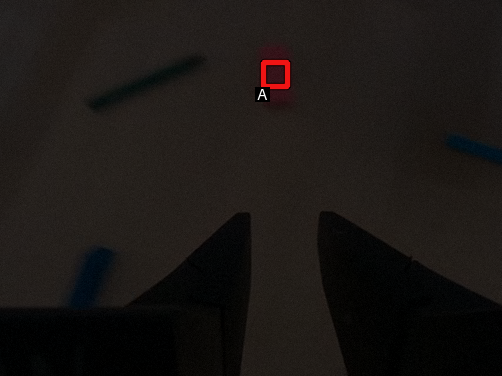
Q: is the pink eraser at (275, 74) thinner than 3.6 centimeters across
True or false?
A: True
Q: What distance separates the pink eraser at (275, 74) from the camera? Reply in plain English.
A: 25.7 centimeters, roughly.
